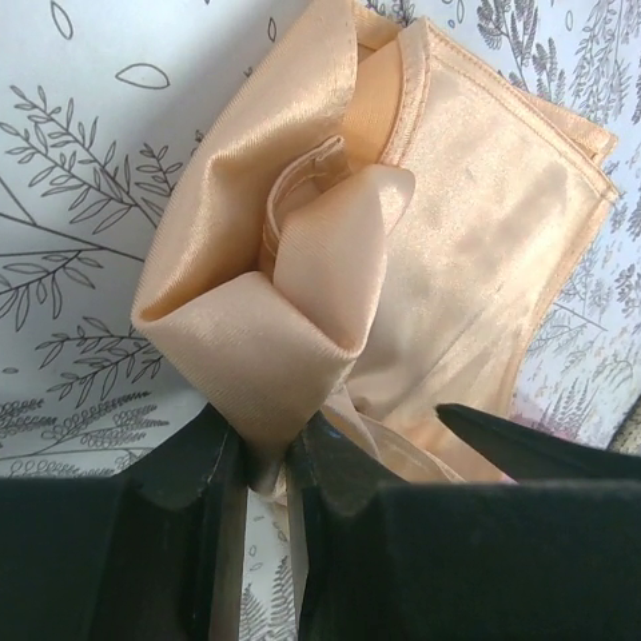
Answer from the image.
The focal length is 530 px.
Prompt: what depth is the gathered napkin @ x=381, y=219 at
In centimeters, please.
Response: 12.2

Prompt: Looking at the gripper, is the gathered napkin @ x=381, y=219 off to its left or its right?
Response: right

